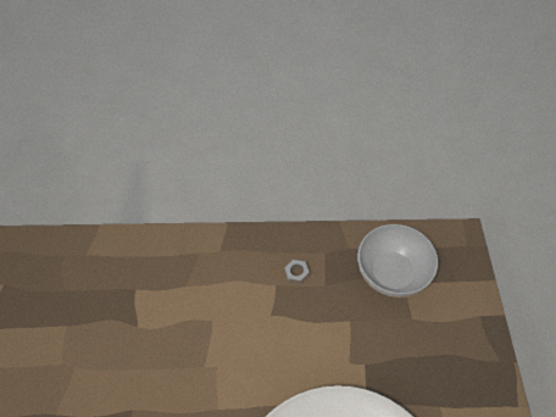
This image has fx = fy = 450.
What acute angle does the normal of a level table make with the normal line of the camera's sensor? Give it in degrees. 35
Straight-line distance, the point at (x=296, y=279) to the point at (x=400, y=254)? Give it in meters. 0.169
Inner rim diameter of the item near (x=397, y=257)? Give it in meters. 0.111
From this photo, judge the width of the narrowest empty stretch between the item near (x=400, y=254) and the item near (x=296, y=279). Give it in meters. 0.074
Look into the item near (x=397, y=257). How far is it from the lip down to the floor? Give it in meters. 0.039
